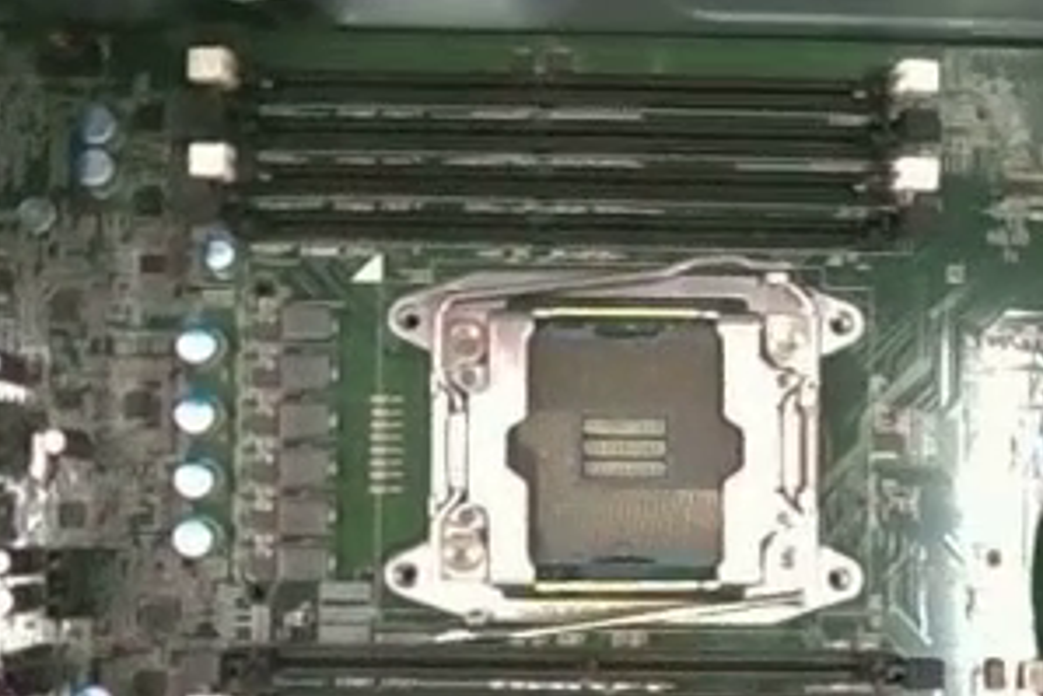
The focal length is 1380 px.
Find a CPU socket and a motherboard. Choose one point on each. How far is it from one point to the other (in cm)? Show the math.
CPU socket: pixel (624, 414), depth ≈ 30.3 cm
Motherboard: pixel (523, 564), depth ≈ 29.7 cm
Difference across the image ≈ 3.9 cm
Depth difference = 30.3 - 29.7 = 0.6 cm
Straight-line distance = √(difference across the image² + depth difference²) = √(3.9² + 0.6²) = 3.9 cm
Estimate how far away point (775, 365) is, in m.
0.30
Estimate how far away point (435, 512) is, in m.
0.30
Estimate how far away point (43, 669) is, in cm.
30.0
